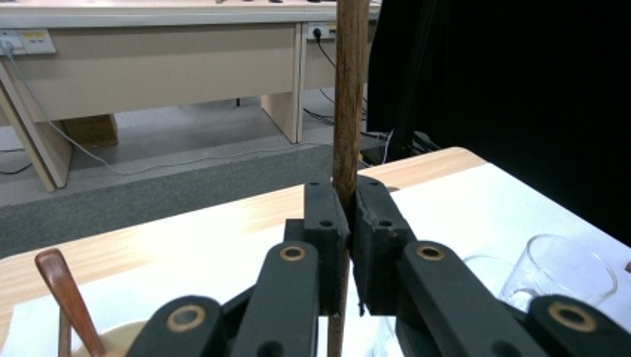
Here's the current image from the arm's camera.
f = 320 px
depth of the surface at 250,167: 1.7 m
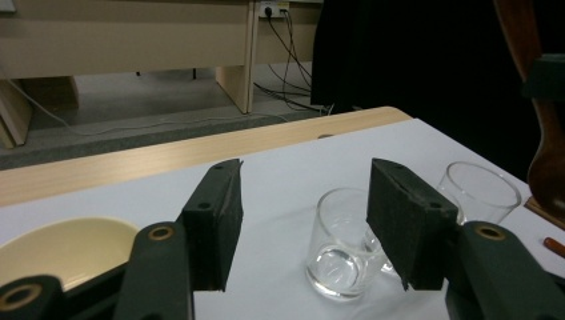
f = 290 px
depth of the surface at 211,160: 0.4 m
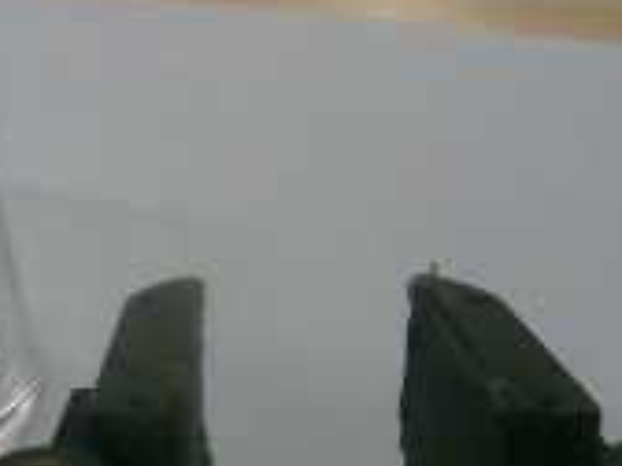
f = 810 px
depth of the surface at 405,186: 0.3 m
